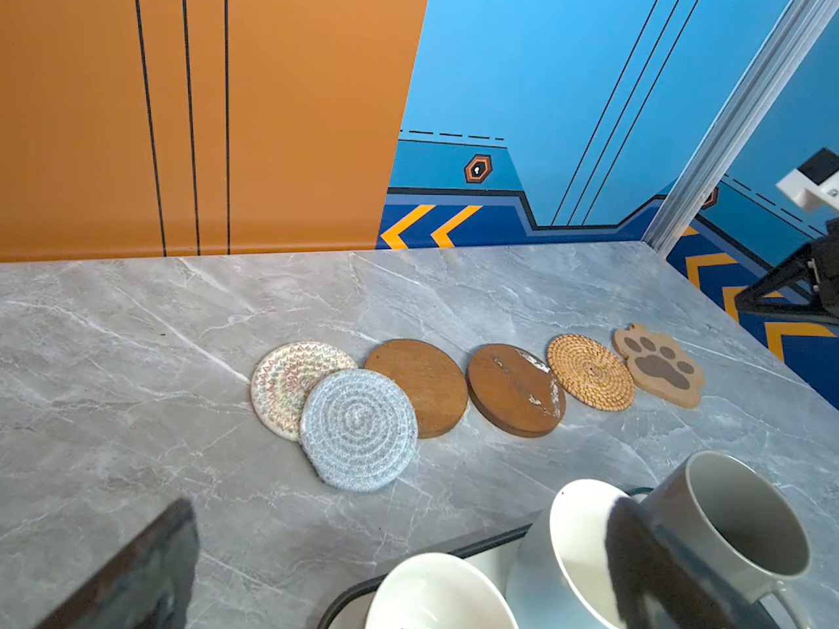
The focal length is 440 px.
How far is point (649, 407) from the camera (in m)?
0.515
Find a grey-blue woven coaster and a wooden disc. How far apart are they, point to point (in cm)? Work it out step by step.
Grey-blue woven coaster: at (360, 430), depth ~ 39.0 cm
Wooden disc: at (408, 361), depth ~ 46.7 cm
Offset across the image ~ 6.1 cm
Depth offset = 46.7 - 39.0 = 7.7 cm
Distance = sqrt(offset across the image**2 + depth offset**2) = sqrt(6.1**2 + 7.7**2) = 9.8 cm
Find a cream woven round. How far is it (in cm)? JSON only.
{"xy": [592, 372], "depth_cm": 52.8}
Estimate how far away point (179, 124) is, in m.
0.460
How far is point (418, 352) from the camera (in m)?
0.478
